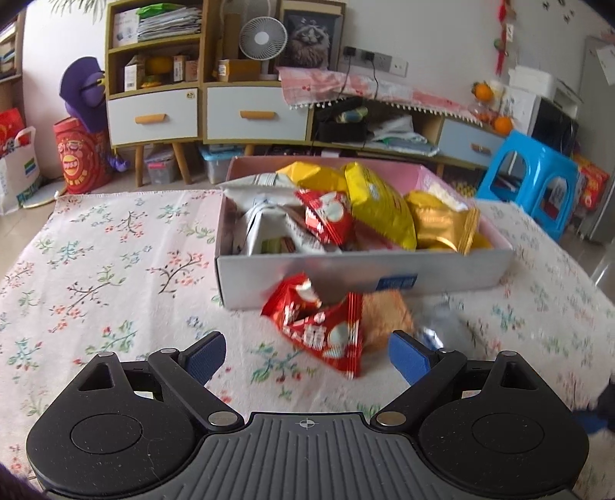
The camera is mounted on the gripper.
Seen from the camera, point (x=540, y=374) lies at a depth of 6.4in.
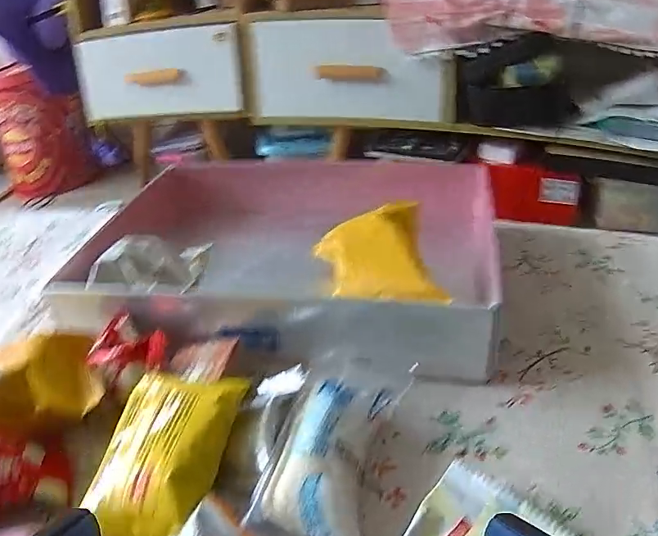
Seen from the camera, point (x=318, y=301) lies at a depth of 11.6in.
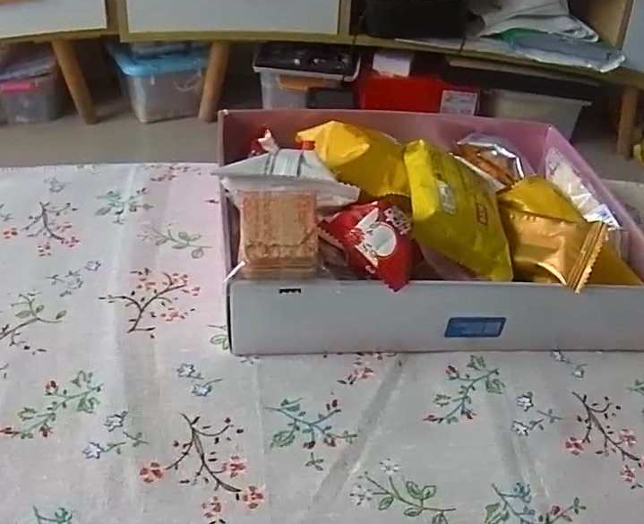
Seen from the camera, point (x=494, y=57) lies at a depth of 46.3in.
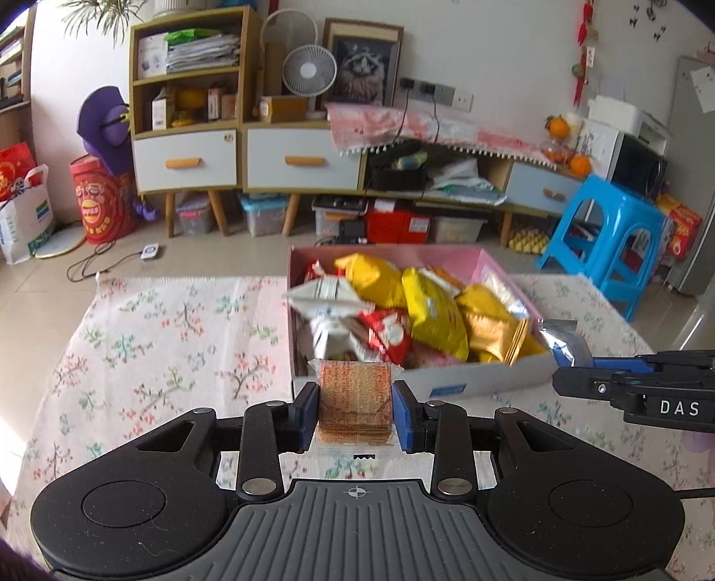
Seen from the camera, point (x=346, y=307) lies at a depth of 11.4in.
